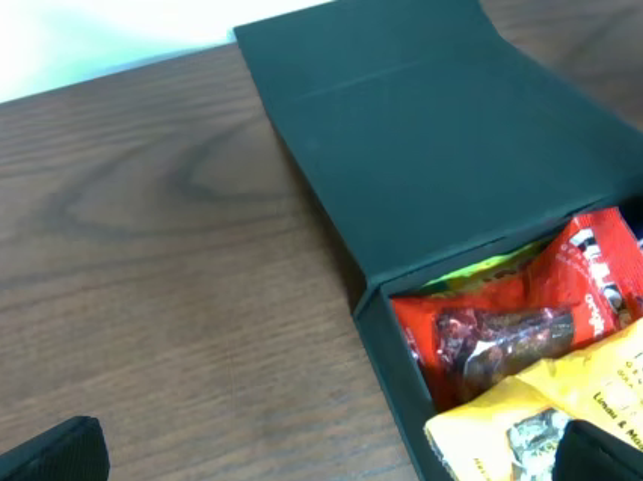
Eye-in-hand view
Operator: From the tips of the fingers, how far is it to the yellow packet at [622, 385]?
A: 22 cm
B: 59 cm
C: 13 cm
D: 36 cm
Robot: A
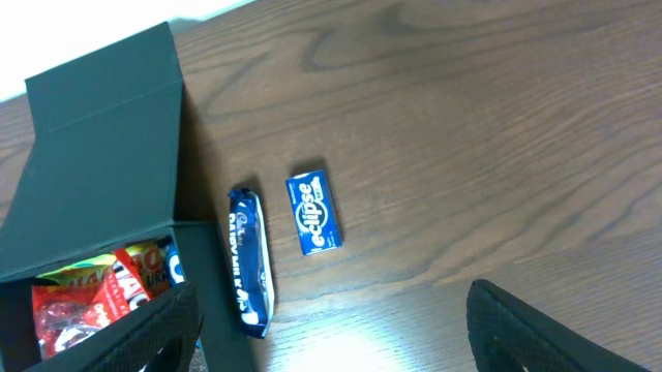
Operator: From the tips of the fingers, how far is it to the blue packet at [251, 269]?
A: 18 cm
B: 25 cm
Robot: B
